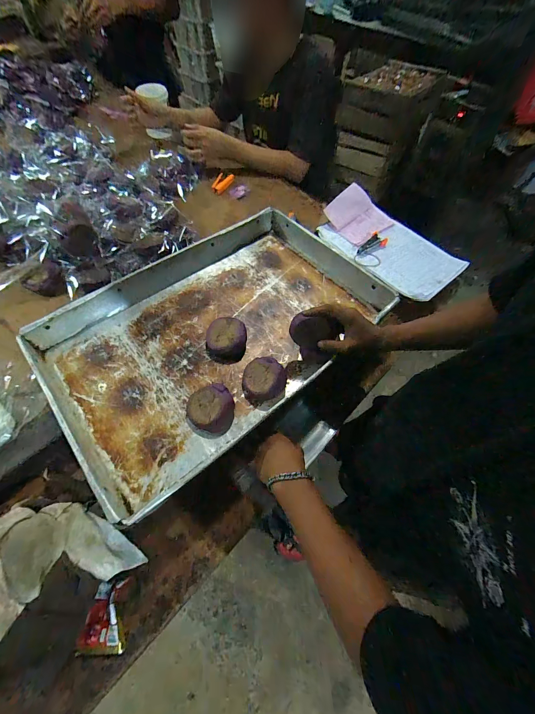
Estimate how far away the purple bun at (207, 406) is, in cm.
51.1
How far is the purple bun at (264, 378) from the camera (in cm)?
53.8
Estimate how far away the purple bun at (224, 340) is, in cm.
58.8
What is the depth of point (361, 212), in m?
0.787
